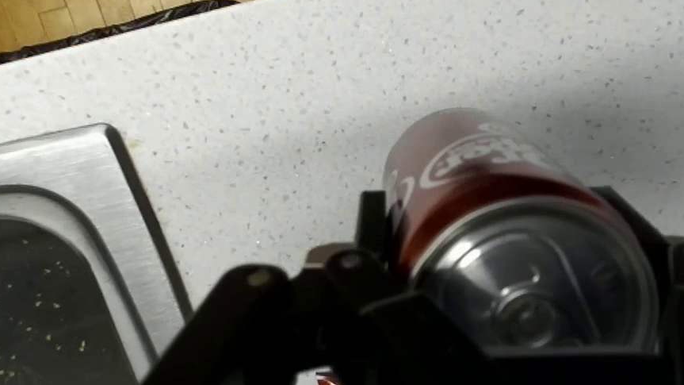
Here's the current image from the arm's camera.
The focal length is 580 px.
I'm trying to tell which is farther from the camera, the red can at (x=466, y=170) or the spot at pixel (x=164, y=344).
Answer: That would be the spot at pixel (x=164, y=344).
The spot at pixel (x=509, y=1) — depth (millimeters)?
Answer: It's roughly 297mm from the lens.
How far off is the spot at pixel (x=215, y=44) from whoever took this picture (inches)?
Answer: 11.9in.
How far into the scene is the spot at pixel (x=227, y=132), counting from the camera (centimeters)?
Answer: 31.8cm.
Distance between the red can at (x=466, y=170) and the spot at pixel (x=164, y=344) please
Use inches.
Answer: 10.4in
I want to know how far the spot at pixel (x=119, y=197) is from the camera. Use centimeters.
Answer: I'd say 32.5cm.
